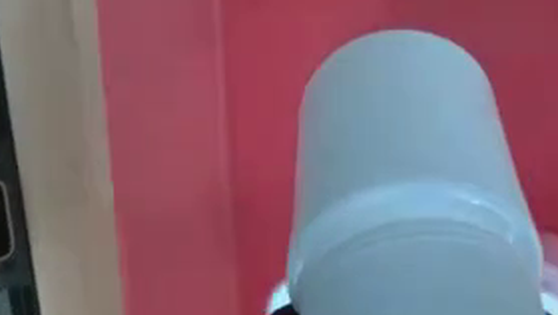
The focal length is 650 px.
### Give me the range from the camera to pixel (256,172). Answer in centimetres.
~30.3cm

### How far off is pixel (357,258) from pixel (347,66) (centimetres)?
~5.0cm

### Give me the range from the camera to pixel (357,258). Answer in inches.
~3.3in

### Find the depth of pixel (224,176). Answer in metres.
~0.310m

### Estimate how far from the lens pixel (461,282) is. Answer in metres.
~0.076m

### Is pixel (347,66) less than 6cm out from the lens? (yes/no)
no

